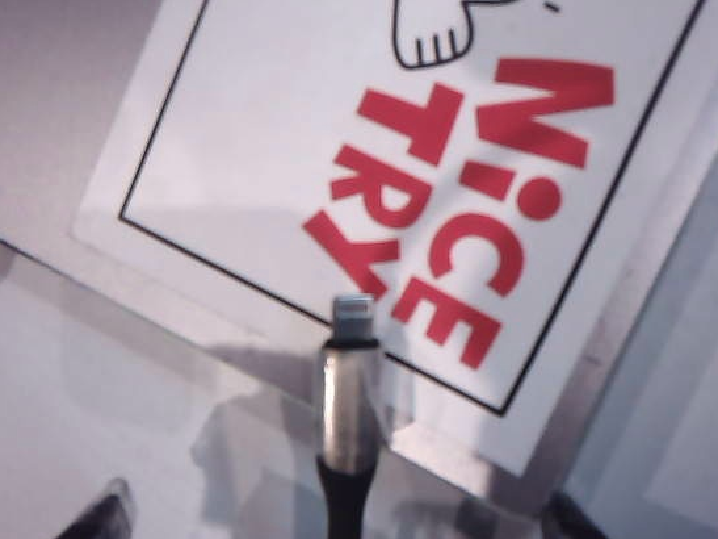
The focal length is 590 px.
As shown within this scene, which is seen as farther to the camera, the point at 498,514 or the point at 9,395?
the point at 9,395

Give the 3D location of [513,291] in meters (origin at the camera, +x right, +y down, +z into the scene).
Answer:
(0.024, 0.003, 0.090)

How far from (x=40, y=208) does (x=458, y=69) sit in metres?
0.08

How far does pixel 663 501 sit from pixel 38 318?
13.4 centimetres

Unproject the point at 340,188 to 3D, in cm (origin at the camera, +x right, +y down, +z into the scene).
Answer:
(-0.3, -1.3, 9.9)

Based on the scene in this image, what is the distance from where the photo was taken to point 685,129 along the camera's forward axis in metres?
0.08

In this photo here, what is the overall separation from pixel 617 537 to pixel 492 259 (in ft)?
0.18

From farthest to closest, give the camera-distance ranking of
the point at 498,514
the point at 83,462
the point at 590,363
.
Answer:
the point at 83,462 > the point at 498,514 > the point at 590,363

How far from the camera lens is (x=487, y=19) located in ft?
0.30

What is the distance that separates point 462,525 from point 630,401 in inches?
1.51

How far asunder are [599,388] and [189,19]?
0.304 ft

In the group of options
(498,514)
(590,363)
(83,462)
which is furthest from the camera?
(83,462)

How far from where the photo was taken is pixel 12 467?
0.463 ft

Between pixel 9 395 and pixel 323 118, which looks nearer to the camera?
pixel 323 118

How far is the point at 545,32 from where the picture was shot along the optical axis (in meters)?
0.09

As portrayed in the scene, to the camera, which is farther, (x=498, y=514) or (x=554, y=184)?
(x=498, y=514)

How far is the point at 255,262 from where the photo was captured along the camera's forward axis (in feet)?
0.34

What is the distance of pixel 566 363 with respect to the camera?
3.45 inches

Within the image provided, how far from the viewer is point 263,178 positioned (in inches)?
4.05

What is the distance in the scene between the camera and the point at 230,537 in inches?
4.88

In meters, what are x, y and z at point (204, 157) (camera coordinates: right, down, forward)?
(-0.027, -0.020, 0.106)

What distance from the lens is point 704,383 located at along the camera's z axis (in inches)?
3.83

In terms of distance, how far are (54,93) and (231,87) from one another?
0.122 feet
